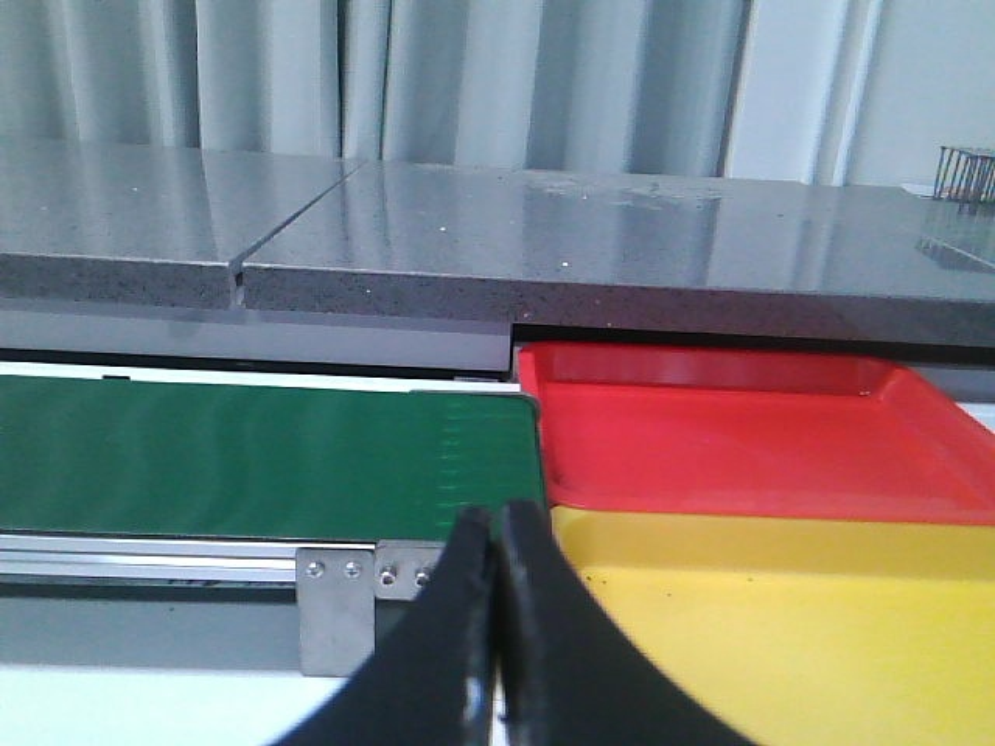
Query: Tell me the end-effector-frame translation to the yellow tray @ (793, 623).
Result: right by 147 millimeters, down by 192 millimeters, forward by 219 millimeters
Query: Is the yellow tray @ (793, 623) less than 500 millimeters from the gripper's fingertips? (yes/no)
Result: yes
